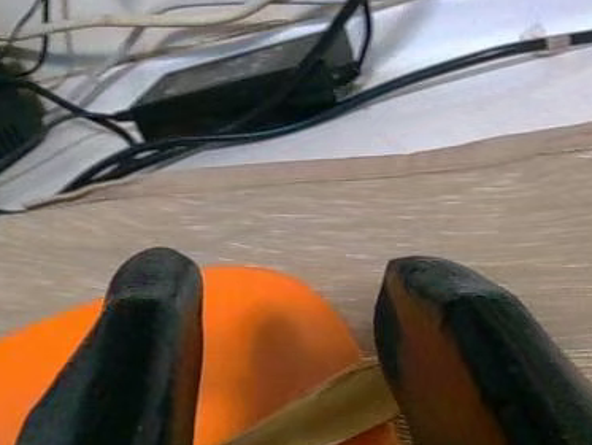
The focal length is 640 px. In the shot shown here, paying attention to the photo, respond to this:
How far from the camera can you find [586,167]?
21.7cm

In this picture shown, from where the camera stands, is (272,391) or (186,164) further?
(186,164)

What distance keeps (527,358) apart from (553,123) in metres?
0.219

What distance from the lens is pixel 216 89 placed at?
1.188 feet

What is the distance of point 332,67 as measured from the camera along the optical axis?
1.111 ft

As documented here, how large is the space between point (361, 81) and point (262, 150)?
0.067 metres

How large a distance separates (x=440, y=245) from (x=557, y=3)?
0.178 m

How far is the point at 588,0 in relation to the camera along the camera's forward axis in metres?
0.314

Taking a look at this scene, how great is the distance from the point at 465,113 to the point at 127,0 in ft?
0.851

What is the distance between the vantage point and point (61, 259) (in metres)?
0.291

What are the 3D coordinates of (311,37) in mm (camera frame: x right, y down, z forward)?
(9, -107, 367)

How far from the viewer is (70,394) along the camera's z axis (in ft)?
0.208

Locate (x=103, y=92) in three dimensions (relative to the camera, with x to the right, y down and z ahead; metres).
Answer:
(-0.144, -0.097, 0.465)

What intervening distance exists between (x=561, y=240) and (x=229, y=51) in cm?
27.5

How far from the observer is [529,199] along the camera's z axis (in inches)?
8.45

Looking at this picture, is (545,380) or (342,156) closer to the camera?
(545,380)

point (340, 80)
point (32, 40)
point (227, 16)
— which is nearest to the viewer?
point (340, 80)

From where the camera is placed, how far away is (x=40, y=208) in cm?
33.3

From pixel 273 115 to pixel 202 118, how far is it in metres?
0.047

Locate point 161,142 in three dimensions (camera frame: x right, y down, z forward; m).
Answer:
(-0.078, -0.047, 0.362)

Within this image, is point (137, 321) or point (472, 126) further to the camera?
point (472, 126)

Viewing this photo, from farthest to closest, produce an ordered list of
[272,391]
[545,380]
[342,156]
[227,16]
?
[227,16] → [342,156] → [272,391] → [545,380]

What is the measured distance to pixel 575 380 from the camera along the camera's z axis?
6.9 cm
